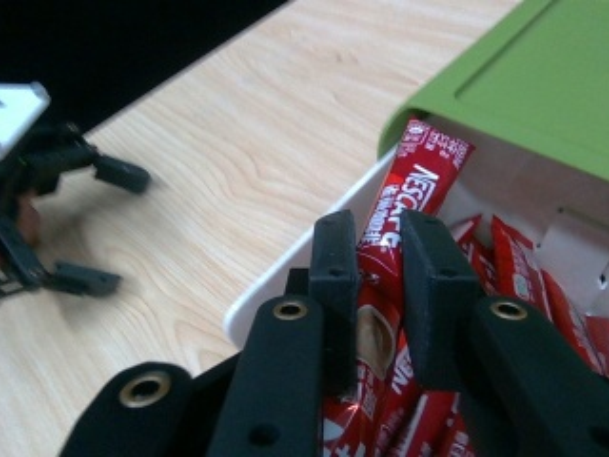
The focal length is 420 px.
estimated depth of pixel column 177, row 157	37.4 cm
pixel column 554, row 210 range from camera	16.7 cm
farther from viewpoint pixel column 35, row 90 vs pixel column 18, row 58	Pixel column 18, row 58
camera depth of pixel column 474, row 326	6.7 cm
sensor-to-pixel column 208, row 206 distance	32.8 cm
